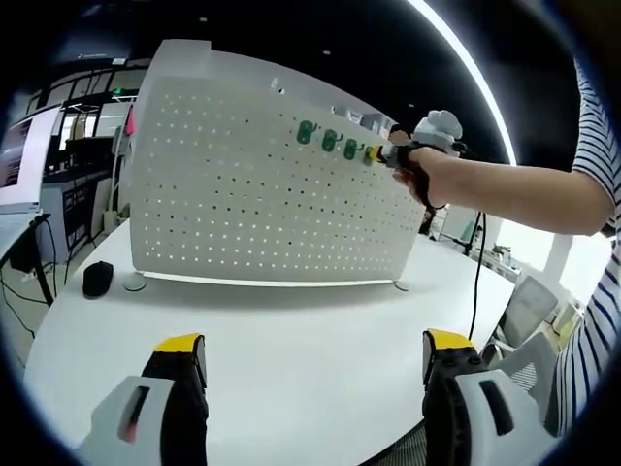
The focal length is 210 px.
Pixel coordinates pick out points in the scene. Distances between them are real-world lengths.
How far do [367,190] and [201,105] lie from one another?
1.232 feet

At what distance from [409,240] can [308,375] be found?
481 mm

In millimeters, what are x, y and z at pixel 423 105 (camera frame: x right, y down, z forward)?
(1778, -2142, 2410)

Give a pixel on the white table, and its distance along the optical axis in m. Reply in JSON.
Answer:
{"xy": [291, 331], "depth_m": 0.315}

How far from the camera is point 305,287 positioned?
46.0cm

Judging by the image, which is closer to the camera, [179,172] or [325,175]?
[179,172]

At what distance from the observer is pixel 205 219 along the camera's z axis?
32.5cm

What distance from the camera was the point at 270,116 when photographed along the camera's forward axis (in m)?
0.301

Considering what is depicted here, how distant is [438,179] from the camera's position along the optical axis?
0.222 metres

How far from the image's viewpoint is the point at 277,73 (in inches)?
84.87

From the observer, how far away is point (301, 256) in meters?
0.434

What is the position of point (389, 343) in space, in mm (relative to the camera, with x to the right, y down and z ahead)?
(145, 195, 332)

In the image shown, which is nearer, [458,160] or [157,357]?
[157,357]

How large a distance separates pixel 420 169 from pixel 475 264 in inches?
65.70

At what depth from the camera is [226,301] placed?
1.111ft

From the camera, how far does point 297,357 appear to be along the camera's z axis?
0.263 meters

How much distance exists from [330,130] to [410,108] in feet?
11.116

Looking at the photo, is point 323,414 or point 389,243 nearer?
point 323,414
